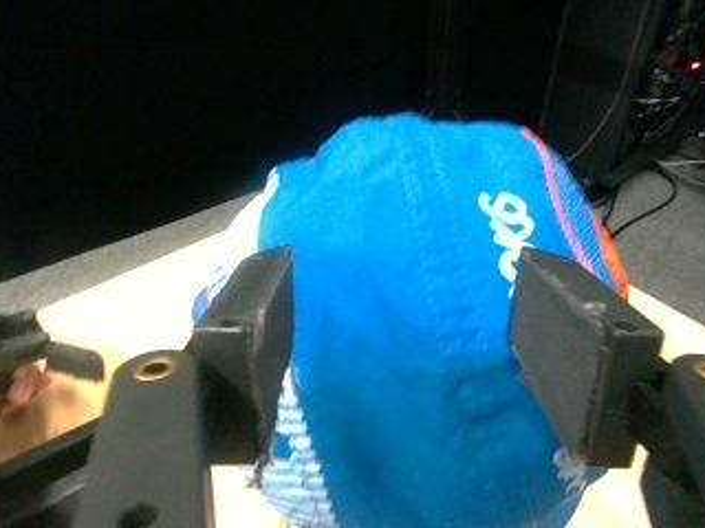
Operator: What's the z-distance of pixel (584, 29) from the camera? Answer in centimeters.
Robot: It's 119.8 cm away.
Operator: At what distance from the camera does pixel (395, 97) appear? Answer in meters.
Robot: Looks like 1.437 m.
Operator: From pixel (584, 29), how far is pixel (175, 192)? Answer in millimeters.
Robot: Roughly 1135 mm in a straight line.
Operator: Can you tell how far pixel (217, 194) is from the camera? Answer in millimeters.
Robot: Looks like 1337 mm.
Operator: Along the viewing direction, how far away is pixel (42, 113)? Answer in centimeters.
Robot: The depth is 100.9 cm.
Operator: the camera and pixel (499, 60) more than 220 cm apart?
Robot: No.
